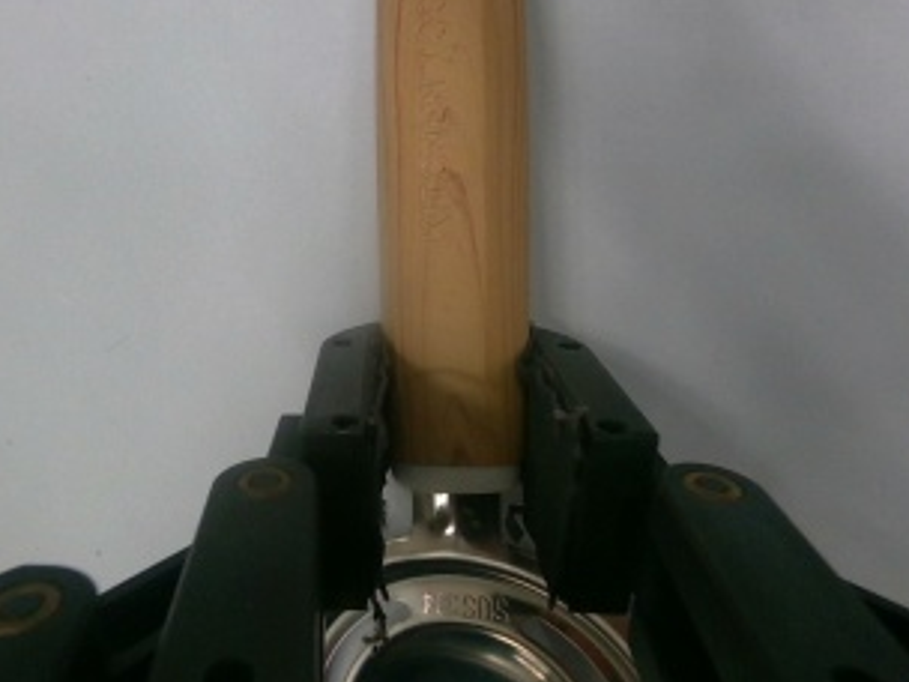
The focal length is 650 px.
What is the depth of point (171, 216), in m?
0.118
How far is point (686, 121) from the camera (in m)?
0.104
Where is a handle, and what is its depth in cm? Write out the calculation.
Position in the image: (455, 219)
Edges: (381, 230), (527, 230)
Size in the image = 527 - 381 = 146 px
Actual size ≈ 2.0 cm
Depth = focal length * actual size / size in the image = 650 * 2.0 / 146 = 8.9 cm
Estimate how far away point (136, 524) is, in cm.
12.3
